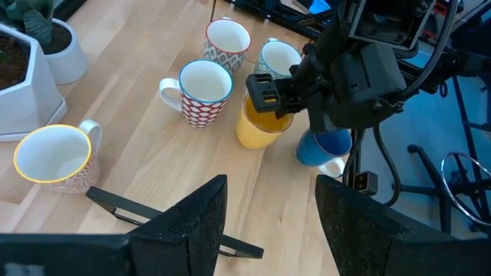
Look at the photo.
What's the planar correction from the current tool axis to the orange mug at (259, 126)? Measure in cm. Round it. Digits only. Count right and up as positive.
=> 1, -7
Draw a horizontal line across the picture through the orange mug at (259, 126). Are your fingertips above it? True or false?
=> false
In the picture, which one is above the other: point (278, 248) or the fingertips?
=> the fingertips
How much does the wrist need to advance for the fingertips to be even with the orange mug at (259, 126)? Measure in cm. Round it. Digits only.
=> 32
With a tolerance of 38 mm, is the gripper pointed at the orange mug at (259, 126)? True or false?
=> false
